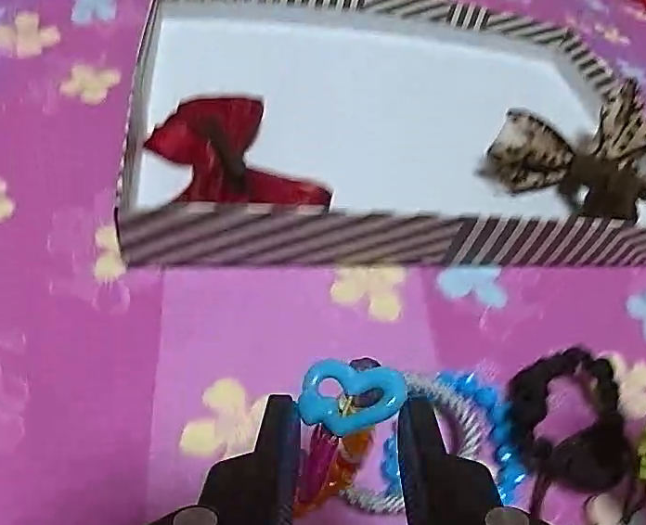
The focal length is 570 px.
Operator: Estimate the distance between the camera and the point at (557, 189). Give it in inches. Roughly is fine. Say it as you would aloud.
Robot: Thirteen inches
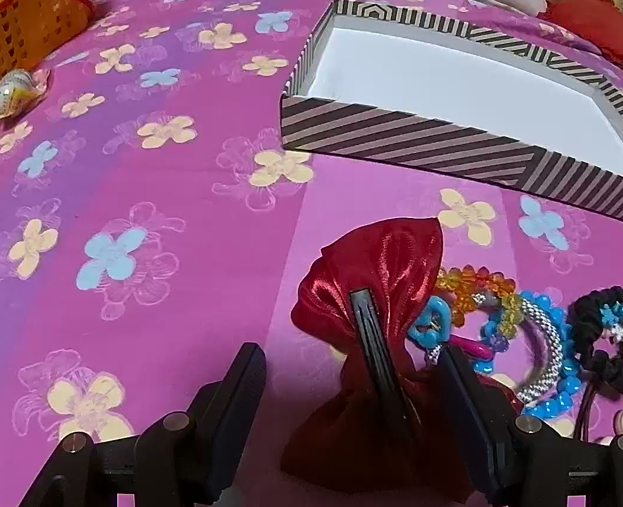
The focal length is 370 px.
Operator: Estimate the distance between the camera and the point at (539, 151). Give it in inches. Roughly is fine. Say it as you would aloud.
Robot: Seven inches
